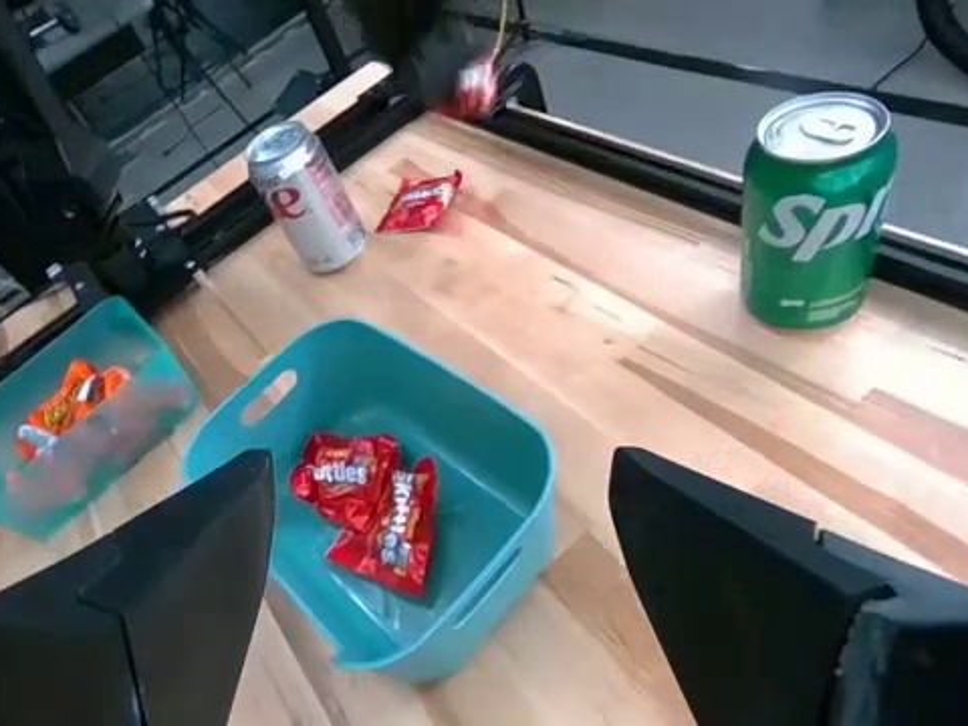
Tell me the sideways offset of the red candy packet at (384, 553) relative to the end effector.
Left by 0.6 in.
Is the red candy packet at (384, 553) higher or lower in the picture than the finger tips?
Lower.
